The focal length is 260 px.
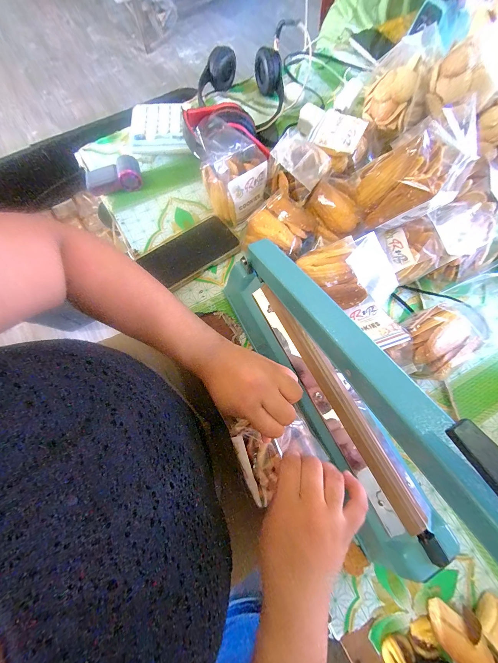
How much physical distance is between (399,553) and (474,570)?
0.514 ft

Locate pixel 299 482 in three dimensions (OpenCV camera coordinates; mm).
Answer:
(43, 127, 222)

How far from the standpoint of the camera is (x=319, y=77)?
57.0 centimetres

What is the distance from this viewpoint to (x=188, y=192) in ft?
1.576

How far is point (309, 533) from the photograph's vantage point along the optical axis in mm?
206

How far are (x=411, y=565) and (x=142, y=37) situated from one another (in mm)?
2442

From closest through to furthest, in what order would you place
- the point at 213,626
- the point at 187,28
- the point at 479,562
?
the point at 213,626, the point at 479,562, the point at 187,28

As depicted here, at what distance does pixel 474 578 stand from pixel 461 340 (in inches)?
11.35

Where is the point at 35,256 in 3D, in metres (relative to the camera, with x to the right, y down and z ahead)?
(-0.181, -0.063, 0.223)

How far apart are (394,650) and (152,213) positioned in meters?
0.674

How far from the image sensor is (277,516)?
21.4cm

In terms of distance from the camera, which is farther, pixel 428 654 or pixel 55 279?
pixel 428 654

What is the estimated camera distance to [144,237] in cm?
45.2

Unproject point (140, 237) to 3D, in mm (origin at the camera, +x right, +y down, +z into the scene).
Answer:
(-185, -162, 452)

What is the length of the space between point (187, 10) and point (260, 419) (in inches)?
90.65

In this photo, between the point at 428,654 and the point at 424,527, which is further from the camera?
the point at 428,654

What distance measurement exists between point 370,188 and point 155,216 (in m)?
0.345

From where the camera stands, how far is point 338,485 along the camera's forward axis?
0.733ft

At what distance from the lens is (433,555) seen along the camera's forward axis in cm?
25.0

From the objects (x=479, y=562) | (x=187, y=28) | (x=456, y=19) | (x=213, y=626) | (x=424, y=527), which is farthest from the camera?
(x=187, y=28)

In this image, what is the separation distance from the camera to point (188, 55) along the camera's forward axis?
1553 millimetres

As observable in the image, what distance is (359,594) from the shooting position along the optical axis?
30.9 centimetres

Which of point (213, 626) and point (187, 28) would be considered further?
point (187, 28)
